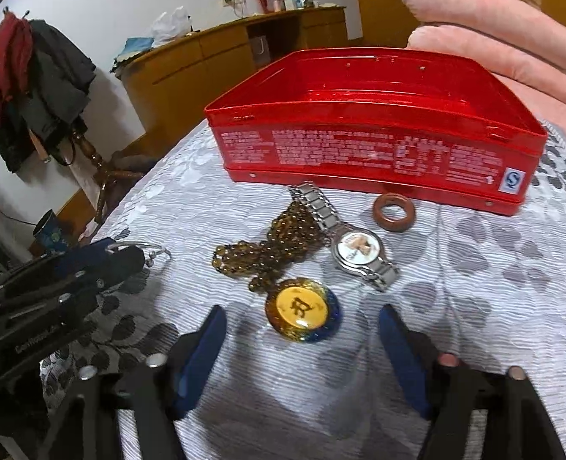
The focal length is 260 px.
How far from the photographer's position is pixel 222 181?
0.226 meters

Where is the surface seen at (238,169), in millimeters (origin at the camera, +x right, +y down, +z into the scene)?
(-36, -50, 207)

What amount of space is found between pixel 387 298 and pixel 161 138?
172.7cm

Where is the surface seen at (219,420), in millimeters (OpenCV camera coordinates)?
(-32, 89, 97)

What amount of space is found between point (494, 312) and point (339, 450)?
10.4 cm

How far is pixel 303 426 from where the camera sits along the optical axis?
0.089 metres

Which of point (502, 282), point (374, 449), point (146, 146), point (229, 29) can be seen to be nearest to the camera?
point (374, 449)

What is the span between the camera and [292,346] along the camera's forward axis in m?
0.117

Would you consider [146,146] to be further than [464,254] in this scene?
Yes

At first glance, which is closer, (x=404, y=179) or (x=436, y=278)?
(x=436, y=278)

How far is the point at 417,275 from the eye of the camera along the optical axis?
4.95 inches

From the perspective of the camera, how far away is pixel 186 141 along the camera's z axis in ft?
1.042

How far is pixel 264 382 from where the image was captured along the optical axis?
4.20 inches

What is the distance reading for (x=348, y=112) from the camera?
136 mm

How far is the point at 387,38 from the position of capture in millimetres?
2718

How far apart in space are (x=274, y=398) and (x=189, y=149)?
0.280m

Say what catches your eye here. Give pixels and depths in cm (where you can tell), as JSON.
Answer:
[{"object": "yellow pendant", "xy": [302, 308], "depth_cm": 12.2}, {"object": "bead string", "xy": [268, 249]}, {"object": "brown ring", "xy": [392, 211]}, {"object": "watch", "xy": [356, 249], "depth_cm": 13.9}]

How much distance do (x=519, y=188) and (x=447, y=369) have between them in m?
0.136
